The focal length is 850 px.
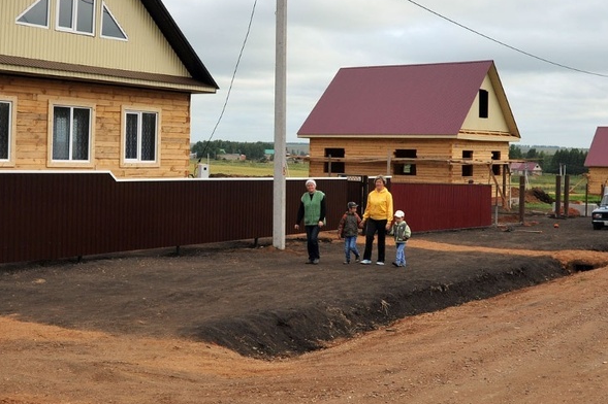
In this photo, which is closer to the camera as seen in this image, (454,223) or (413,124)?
(454,223)

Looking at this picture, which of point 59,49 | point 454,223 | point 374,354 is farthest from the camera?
point 454,223

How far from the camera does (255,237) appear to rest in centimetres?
2146

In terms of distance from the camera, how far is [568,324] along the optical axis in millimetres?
12488

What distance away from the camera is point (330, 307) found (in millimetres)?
13303

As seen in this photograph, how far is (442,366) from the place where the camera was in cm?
973

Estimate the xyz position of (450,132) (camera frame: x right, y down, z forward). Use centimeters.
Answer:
(664, -317, 3834)

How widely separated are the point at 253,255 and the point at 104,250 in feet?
11.5

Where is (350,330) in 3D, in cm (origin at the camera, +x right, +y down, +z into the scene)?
(70, 191, 1290)

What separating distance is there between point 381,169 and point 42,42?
2341 cm

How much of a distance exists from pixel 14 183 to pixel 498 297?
31.1 feet

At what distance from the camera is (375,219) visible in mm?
18225

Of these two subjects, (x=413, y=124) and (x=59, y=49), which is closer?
(x=59, y=49)

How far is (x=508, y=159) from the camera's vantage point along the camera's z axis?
1839 inches

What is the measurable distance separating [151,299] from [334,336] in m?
2.89

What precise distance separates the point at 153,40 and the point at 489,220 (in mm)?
16489

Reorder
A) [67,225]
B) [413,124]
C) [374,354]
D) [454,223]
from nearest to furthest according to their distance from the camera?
[374,354] → [67,225] → [454,223] → [413,124]

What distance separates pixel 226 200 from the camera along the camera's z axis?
2039cm

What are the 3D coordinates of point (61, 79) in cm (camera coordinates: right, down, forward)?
(-590, -298, 2055)

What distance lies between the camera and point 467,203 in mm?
31670

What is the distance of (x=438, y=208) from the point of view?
29945mm

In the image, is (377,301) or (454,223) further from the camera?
(454,223)

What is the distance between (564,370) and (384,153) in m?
31.5
